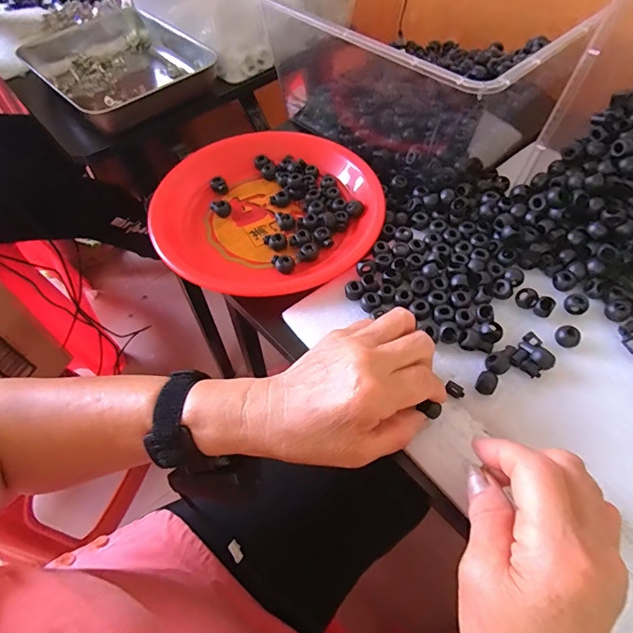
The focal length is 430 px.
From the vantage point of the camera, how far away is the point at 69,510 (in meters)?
1.008

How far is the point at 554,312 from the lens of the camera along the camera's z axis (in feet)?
1.201

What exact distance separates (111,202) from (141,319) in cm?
47.3

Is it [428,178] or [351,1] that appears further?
[351,1]

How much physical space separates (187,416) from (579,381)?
0.288m

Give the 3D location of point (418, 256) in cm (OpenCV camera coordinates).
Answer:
(9.3, -5.5, 39.2)

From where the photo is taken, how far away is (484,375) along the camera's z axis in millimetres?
328

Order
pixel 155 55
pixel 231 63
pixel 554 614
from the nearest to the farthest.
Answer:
pixel 554 614 < pixel 231 63 < pixel 155 55

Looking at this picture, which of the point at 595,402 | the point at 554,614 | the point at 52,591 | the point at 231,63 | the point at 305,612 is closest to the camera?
the point at 554,614

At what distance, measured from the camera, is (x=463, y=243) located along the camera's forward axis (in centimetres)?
40.0

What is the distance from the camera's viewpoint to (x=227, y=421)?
0.282 metres

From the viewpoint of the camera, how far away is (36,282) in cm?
83.9

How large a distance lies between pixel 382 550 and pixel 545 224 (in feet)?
1.193

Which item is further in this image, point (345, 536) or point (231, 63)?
point (231, 63)

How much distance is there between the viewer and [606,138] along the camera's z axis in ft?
1.268

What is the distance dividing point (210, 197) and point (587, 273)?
0.372 meters

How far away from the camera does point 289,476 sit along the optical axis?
0.447 m

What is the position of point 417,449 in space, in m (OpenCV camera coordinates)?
(0.072, 0.094, 0.312)

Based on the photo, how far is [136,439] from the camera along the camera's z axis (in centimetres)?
29.7

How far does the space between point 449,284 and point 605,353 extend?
12.9 centimetres

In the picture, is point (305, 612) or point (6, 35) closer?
point (305, 612)

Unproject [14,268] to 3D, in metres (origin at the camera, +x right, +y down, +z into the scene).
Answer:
(-0.566, -0.090, 0.787)

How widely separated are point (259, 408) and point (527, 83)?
1.387ft
